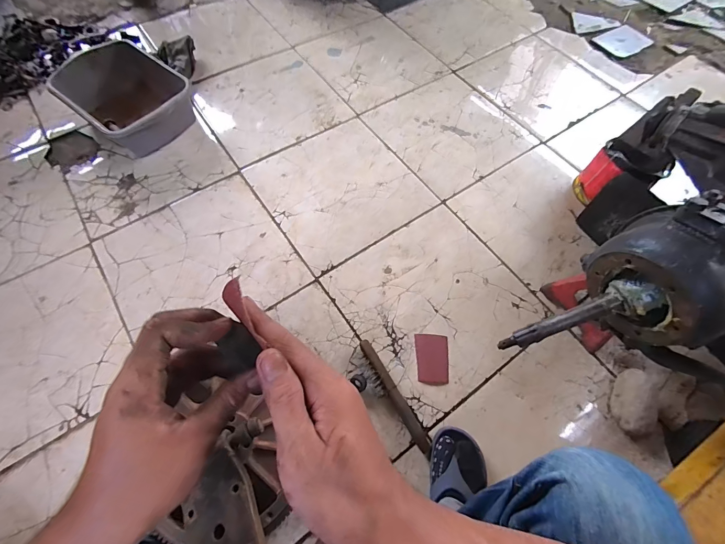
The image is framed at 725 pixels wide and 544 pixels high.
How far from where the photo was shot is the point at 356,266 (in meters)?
0.824

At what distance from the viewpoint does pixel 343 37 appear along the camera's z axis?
3.977 feet

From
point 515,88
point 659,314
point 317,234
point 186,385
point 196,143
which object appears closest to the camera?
point 186,385

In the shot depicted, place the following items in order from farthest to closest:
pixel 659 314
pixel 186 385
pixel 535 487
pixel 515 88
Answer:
pixel 515 88
pixel 659 314
pixel 535 487
pixel 186 385

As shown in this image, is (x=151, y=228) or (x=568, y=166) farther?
(x=568, y=166)

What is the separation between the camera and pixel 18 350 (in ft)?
2.285

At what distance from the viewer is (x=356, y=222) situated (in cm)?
87.4

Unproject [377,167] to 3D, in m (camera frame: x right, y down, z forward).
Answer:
(0.044, -0.297, 0.959)

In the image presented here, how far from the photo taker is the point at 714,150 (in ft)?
2.096

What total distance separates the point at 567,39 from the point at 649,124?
73.8 cm

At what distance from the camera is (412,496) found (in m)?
0.191

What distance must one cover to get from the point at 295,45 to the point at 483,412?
1.276m

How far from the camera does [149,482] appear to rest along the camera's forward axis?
178 mm

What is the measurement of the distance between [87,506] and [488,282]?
78.8 centimetres

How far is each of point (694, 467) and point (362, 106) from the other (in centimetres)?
112.3

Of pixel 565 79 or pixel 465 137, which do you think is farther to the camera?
pixel 565 79

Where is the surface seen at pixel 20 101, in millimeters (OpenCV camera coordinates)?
(-1018, -506, 1006)

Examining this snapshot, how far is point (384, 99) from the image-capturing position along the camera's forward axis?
1.083m

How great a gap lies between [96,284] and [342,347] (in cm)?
58.4

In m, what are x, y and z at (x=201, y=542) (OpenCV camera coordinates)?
(-0.250, 0.419, 0.524)

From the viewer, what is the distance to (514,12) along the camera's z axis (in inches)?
50.97

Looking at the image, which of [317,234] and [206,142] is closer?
[317,234]

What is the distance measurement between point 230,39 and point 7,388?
1.191 m
